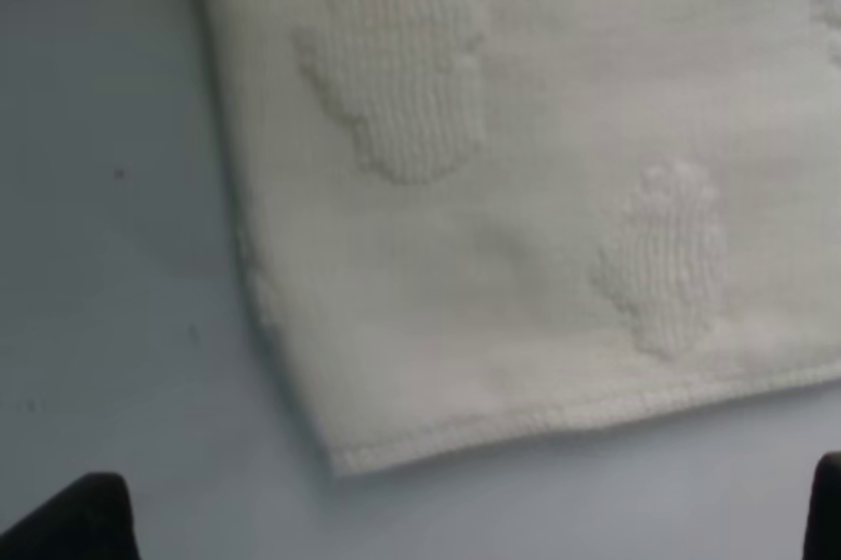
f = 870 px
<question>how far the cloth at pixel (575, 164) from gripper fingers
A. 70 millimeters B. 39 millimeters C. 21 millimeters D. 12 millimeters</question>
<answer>A</answer>
